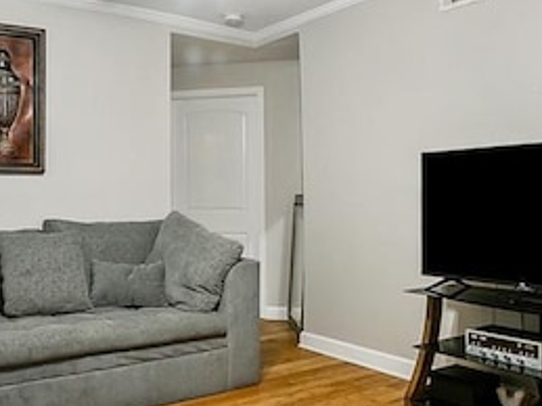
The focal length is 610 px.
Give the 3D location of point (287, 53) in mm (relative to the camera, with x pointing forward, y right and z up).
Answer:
(5467, 127, 1334)

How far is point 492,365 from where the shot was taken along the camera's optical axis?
297 centimetres

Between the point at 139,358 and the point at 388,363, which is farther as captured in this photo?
the point at 388,363

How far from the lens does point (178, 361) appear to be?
3.30m

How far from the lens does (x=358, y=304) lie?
164 inches

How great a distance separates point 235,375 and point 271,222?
91.4 inches

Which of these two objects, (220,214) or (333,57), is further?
(220,214)

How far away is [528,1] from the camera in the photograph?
328 centimetres

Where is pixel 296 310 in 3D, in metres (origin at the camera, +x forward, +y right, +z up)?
(5.56, 0.21, -0.98)

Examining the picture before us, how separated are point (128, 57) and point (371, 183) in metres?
1.98

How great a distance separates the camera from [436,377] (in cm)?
319

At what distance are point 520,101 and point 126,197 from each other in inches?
104

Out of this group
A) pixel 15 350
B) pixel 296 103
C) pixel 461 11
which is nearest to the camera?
pixel 15 350

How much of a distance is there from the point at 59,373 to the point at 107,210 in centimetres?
162

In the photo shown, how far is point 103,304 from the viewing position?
3.68 metres

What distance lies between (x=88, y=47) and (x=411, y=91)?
2.23 m

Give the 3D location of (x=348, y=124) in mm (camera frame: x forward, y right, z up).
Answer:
(4251, 514, 538)

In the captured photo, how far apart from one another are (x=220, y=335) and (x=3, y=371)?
48.3 inches

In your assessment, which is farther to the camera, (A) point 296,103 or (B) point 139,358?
(A) point 296,103

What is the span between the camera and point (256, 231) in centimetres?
570

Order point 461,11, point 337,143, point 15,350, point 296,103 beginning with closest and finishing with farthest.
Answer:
1. point 15,350
2. point 461,11
3. point 337,143
4. point 296,103

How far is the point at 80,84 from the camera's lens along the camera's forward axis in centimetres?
419

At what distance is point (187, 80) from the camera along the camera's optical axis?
5865mm
